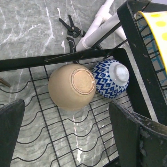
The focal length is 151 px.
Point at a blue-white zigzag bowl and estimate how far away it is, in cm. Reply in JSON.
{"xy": [110, 78], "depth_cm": 38.8}
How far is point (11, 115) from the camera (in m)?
0.117
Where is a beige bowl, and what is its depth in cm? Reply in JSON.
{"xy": [71, 87], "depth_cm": 30.7}
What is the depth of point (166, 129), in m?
0.078
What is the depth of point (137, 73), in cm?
55.6
